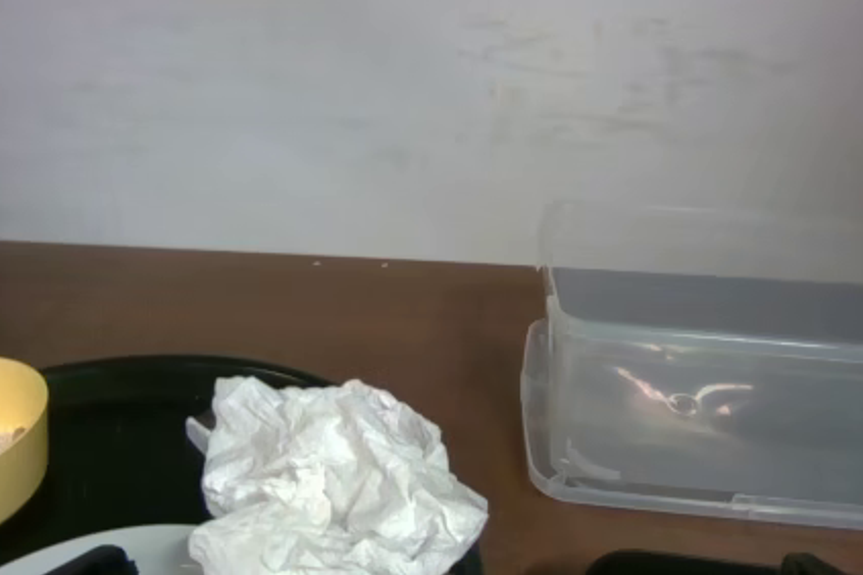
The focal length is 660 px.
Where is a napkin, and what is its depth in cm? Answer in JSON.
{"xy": [347, 523], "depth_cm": 27.2}
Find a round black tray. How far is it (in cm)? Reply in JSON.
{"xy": [121, 482], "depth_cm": 34.7}
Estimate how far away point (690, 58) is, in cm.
52.9
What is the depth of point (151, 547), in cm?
28.9
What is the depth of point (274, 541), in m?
0.263
